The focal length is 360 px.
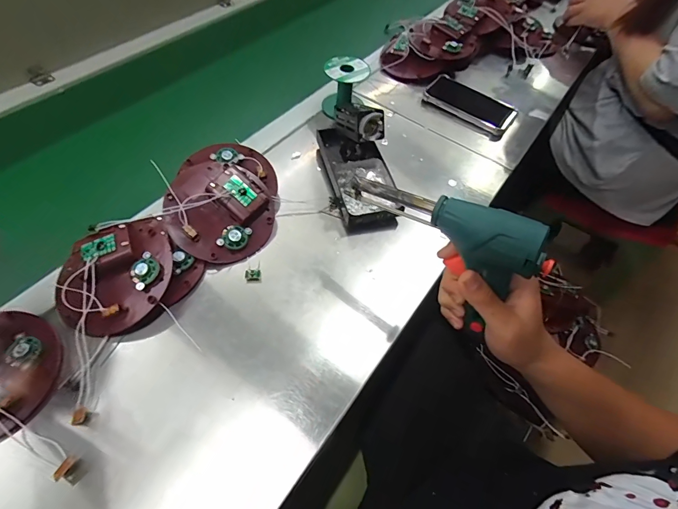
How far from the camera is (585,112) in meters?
0.80

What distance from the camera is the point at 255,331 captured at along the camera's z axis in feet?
1.90

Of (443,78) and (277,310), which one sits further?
(443,78)

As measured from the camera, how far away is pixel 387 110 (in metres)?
0.60

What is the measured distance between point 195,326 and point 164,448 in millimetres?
171

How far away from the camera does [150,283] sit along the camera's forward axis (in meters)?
0.37

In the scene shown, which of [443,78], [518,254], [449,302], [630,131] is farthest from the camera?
[630,131]

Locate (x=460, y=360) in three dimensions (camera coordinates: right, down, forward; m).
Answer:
(0.181, 0.159, 0.544)

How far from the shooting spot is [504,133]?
0.59 m

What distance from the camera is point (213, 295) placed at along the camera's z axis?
0.57 meters

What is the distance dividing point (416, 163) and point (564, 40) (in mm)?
535

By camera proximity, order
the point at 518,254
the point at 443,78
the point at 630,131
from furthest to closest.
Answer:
1. the point at 630,131
2. the point at 443,78
3. the point at 518,254

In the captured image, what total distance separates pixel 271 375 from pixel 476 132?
0.51 m

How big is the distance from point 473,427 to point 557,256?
3.919 feet

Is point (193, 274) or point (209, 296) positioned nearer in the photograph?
point (193, 274)

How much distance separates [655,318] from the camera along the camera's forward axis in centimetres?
149.6

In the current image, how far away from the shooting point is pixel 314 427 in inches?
21.90

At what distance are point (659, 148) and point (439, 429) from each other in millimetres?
701

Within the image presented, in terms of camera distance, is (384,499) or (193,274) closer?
(193,274)

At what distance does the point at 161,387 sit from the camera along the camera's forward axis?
53.5cm

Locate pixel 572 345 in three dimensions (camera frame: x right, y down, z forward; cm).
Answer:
(47.0, 18.2, 73.3)

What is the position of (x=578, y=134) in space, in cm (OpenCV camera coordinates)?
(52.3, -26.2, 79.5)

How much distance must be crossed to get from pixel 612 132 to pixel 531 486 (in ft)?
2.28
